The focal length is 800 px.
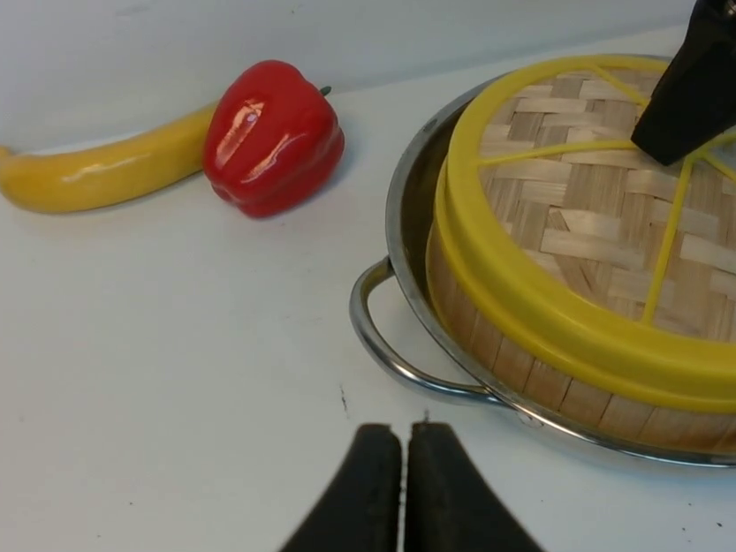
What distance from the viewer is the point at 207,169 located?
1.599ft

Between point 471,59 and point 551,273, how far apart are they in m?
0.319

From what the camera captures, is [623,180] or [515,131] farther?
[515,131]

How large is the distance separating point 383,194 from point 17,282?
0.229 meters

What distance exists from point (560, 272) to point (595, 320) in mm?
27

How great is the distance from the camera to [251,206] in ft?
1.614

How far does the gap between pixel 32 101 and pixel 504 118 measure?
1.066 feet

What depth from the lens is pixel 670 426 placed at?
34.0cm

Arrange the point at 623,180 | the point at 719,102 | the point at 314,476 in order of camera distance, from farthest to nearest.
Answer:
the point at 314,476
the point at 623,180
the point at 719,102

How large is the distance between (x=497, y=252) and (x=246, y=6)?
0.284 m

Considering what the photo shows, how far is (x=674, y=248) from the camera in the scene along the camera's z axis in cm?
34.1

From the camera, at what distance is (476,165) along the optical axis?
38.0cm

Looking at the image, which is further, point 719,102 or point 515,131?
point 515,131

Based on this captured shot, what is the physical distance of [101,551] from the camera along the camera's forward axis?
14.61 inches

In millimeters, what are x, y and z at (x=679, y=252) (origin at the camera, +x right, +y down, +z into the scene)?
(133, -10, 340)

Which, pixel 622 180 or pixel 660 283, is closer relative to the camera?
pixel 660 283

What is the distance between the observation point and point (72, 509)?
0.385 metres

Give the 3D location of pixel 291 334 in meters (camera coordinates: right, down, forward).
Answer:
(-0.043, 0.033, 0.450)

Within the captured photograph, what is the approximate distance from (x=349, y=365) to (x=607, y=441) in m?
0.153

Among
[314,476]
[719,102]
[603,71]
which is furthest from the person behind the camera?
[603,71]

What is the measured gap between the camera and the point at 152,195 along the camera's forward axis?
0.526 m

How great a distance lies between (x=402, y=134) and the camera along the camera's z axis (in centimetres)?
56.0

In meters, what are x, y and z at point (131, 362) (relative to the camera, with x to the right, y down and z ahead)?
(-0.129, 0.047, 0.440)
